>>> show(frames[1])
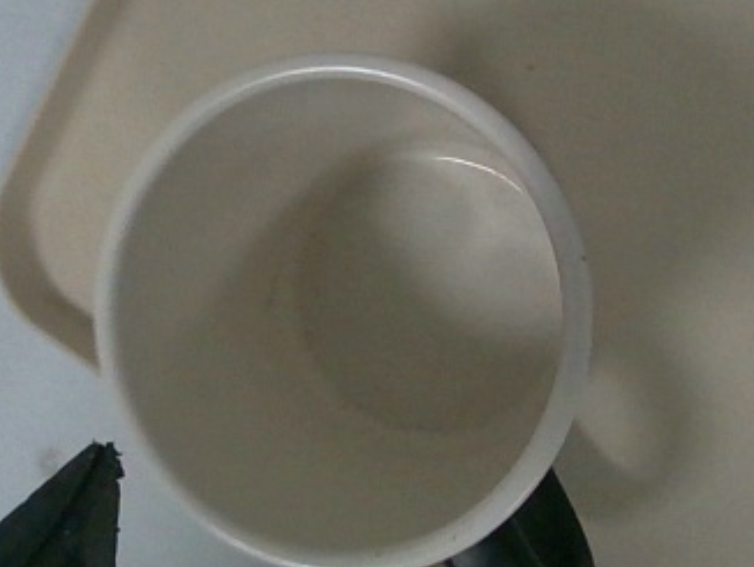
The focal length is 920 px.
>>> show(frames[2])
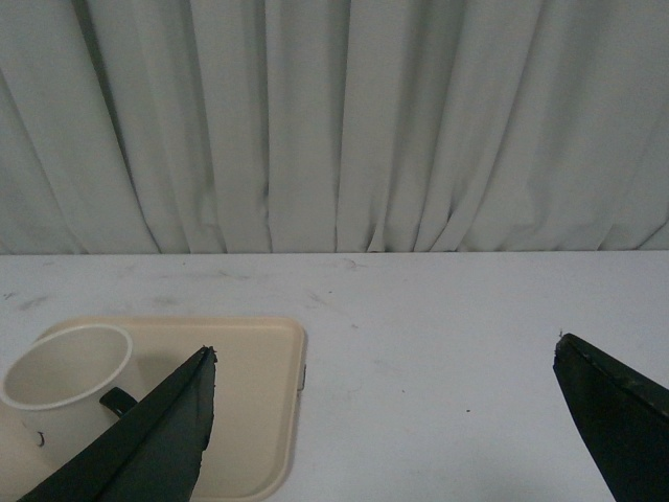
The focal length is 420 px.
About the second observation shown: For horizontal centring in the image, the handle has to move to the right.
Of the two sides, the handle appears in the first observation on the right.
